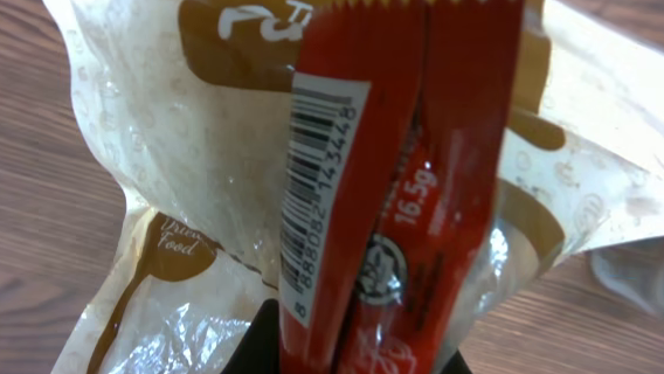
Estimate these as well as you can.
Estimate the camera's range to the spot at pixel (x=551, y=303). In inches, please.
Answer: 10.4 inches
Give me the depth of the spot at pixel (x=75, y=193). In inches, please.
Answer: 9.0 inches
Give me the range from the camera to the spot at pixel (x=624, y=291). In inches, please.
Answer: 10.1 inches
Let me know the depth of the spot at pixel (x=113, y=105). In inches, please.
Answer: 8.8 inches
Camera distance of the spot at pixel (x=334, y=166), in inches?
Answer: 2.4 inches
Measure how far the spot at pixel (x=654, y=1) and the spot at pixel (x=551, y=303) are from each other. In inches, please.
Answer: 8.1 inches
